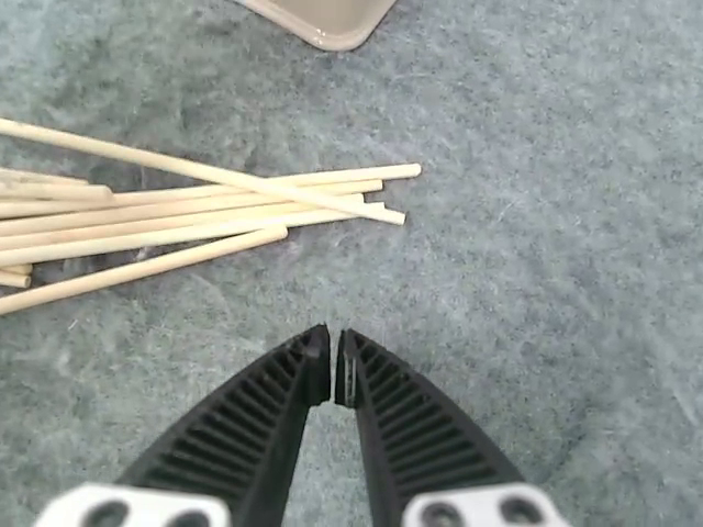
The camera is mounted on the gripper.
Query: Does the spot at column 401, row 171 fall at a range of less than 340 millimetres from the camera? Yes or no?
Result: yes
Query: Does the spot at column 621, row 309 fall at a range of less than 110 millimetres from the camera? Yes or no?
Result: no
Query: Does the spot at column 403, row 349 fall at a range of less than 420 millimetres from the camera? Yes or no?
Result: yes
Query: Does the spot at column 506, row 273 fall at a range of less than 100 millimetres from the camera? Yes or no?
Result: no
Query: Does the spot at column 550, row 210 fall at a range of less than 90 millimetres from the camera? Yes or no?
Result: no
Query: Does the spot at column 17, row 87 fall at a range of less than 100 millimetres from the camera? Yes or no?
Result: no
